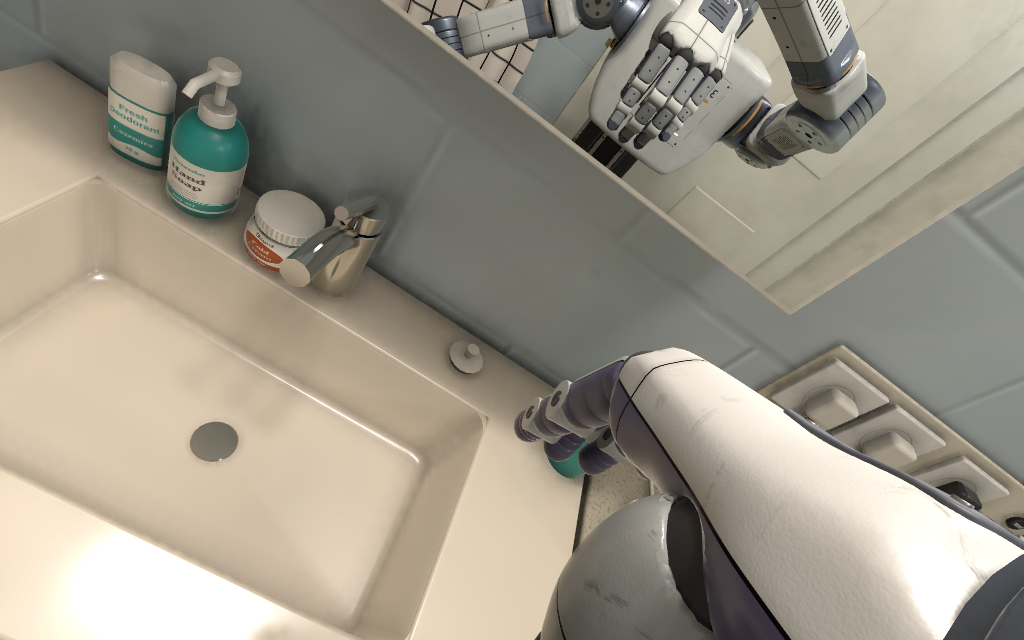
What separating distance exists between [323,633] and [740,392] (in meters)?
0.401

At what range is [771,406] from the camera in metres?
0.104

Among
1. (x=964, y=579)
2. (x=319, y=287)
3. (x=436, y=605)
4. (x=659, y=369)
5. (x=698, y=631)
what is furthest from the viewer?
(x=319, y=287)

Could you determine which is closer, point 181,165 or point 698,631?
point 698,631

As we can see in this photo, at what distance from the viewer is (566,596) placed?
0.099 meters

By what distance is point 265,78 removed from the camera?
1.631ft

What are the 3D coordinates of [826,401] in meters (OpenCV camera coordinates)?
(0.340, 0.088, 0.537)

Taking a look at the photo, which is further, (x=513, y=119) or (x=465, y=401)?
(x=465, y=401)

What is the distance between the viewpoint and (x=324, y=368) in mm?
582

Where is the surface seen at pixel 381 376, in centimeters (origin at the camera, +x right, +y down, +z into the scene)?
(-15.1, 6.5, 57.5)

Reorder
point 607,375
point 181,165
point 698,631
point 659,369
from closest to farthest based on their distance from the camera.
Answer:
point 698,631 < point 659,369 < point 607,375 < point 181,165

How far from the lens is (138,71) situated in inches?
17.94

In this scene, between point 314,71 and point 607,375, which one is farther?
point 314,71

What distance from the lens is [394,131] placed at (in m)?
0.499

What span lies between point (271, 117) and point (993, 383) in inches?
31.43

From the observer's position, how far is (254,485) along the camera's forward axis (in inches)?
20.24

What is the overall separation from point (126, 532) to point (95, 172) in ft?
1.176

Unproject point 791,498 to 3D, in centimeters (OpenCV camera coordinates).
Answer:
(4.2, 2.7, 7.4)

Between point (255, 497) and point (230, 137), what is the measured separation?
0.358m

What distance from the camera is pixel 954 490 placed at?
578 millimetres

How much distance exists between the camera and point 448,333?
625 mm

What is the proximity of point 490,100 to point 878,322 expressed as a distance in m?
0.441

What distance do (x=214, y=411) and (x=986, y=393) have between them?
81.7 centimetres
